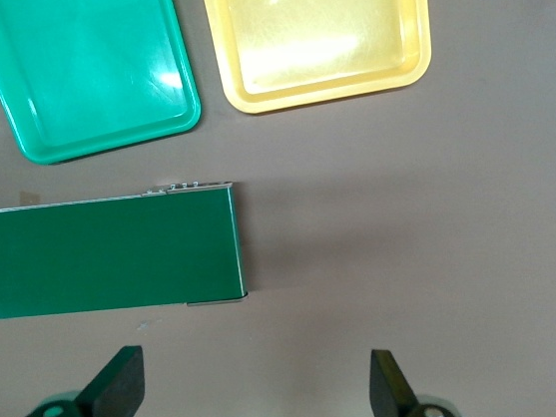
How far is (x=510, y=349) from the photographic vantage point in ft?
1.980

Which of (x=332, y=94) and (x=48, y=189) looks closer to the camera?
(x=332, y=94)

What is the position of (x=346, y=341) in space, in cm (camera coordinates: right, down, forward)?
(11.0, 21.2, 60.7)

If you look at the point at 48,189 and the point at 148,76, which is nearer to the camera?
the point at 148,76

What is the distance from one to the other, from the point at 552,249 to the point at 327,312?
0.350m

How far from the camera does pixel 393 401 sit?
114 mm

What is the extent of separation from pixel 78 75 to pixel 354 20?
0.373 meters

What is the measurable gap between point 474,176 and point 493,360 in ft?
1.015

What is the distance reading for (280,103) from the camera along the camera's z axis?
19.91 inches

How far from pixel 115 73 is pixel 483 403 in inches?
30.15

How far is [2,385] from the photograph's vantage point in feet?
2.097

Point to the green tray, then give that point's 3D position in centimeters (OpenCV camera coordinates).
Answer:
(85, 67), at (-25.7, -18.8, 52.1)

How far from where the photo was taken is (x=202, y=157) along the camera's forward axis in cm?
54.6

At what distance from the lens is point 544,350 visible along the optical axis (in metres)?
0.602

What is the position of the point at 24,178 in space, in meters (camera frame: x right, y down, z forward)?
(-0.364, -0.044, 0.559)

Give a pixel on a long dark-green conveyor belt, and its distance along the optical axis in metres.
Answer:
(95,261), 0.510 metres

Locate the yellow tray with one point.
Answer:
[313, 37]

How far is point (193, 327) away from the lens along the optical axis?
60.7 centimetres

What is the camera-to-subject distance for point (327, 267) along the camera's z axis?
57.9 centimetres

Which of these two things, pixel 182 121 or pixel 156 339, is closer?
pixel 182 121
